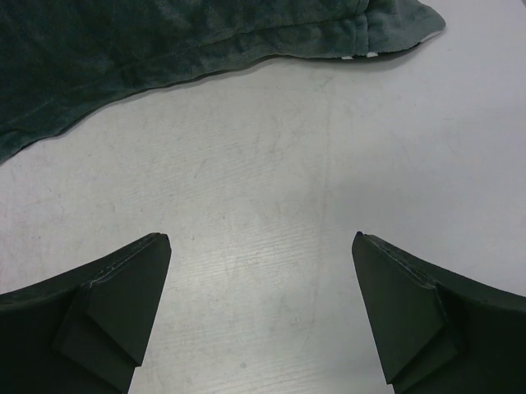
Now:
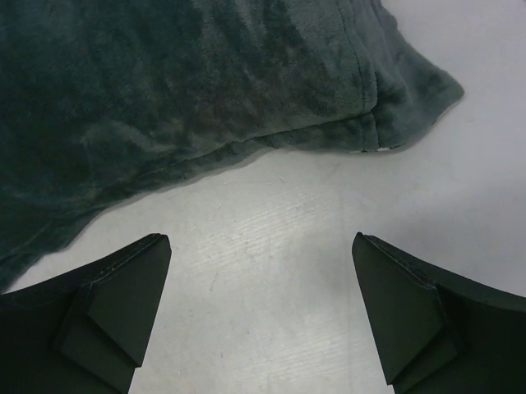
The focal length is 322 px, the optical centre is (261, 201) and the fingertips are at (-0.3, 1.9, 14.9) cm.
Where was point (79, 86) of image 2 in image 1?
out of view
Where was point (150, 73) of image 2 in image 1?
out of view
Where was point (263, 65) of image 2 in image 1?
out of view
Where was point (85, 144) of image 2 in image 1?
out of view
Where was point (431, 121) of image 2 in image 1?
[416, 41]
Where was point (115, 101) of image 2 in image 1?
out of view
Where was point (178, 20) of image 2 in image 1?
out of view
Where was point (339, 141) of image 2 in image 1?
[334, 43]
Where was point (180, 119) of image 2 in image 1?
out of view
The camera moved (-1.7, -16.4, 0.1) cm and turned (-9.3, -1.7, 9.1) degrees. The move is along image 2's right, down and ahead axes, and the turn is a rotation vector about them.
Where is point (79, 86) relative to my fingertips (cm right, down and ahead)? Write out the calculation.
Same point in image 1: out of view, so can't triangulate
Estimated depth ≈ 21.9 cm
Right of the camera ≈ -12.6 cm
Down from the camera ≈ -8.0 cm
Offset = (right, down, depth) − fingertips = (-12.6, -8.0, 21.9) − (-0.3, 1.9, 14.9) = (-12.3, -9.9, 7.0) cm
Would closing now pinch that exact spot? no
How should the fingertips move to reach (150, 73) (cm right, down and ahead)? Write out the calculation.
Same point in image 1: out of view, so can't triangulate
Estimated depth ≈ 21.7 cm
Right of the camera ≈ -7.6 cm
Down from the camera ≈ -8.8 cm
Offset = (right, down, depth) − fingertips = (-7.6, -8.8, 21.7) − (-0.3, 1.9, 14.9) = (-7.3, -10.7, 6.8) cm
Would closing now pinch that exact spot? no
